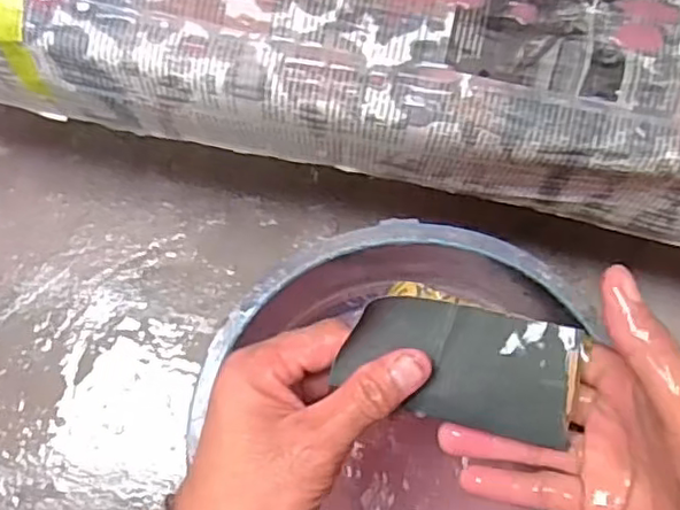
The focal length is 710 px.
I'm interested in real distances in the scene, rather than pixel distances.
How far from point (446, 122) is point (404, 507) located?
28.3 centimetres

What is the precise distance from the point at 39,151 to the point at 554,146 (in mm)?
538

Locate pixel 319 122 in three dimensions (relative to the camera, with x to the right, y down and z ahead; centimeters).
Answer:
(-1.2, -7.8, 42.2)

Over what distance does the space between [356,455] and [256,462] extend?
233 mm

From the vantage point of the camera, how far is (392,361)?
33.3 centimetres

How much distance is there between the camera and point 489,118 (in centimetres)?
40.0

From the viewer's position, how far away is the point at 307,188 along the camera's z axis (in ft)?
2.335

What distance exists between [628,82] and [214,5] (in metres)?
0.236

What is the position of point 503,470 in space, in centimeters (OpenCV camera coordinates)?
(8.5, 11.2, 37.0)

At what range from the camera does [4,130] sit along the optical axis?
28.69 inches

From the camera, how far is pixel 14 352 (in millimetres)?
675

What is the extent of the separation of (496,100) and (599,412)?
176mm

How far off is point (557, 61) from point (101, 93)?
27.4 cm

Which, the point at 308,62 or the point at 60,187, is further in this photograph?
the point at 60,187

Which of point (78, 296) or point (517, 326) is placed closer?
point (517, 326)

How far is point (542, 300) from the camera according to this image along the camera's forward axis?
46.8 cm

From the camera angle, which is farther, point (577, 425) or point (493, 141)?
point (493, 141)

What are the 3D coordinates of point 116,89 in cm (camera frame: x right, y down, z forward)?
(-13.6, -10.1, 43.4)

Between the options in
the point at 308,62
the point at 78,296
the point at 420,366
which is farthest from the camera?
the point at 78,296

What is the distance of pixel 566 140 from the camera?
0.399 metres

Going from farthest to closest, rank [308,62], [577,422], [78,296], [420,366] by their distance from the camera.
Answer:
[78,296]
[308,62]
[577,422]
[420,366]

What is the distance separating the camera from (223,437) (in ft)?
1.061

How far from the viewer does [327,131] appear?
432 mm
